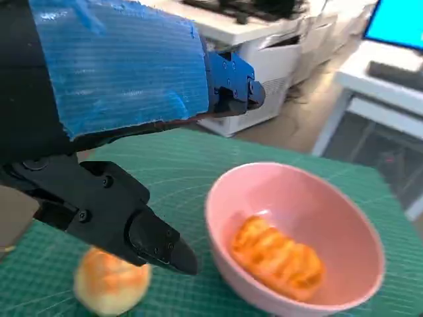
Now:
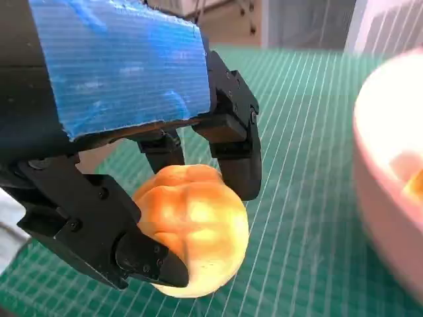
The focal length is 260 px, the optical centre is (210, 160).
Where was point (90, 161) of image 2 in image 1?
[23, 217]
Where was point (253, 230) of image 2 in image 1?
hidden
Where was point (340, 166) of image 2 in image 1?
hidden
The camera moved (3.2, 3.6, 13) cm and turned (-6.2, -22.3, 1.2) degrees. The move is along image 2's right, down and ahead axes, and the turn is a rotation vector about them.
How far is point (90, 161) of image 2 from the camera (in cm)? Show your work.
Match in image 1: (23, 217)
Lens distortion: small
With the camera's turn undone = (23, 217) rotated by (6.2, 22.3, -1.2) degrees = (150, 183)
Shift in x = 150 - 90 = 60 px
Pixels from centre = 150 - 210 = -60 px
Depth = (focal length × move right - pixels from centre × move ahead) / shift = (260 × 3.2 - (-60) × 13) / 60 = (832 - (-780)) / 60 = 1612 / 60 = 26.9 cm
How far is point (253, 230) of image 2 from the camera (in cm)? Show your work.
Match in image 1: hidden, so can't triangulate
Depth ≈ 19.8 cm
